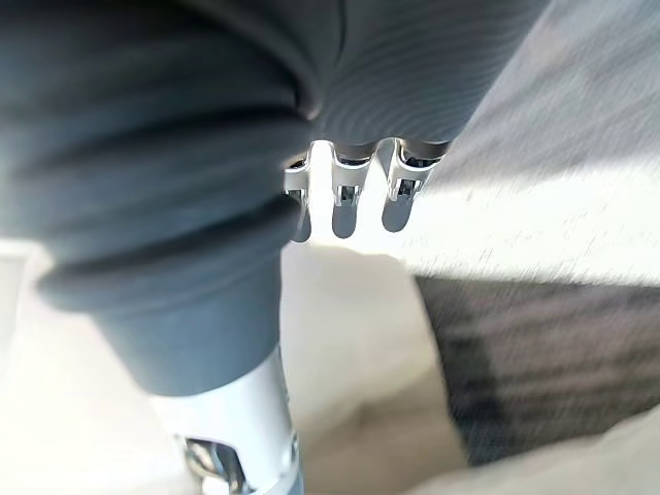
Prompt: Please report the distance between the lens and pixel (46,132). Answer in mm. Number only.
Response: 41

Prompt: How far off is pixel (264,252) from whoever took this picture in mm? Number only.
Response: 66

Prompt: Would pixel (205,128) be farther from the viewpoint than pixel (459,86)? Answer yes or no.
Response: No.

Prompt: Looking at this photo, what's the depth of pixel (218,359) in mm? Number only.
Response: 70

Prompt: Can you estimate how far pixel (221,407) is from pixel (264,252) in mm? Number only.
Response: 41

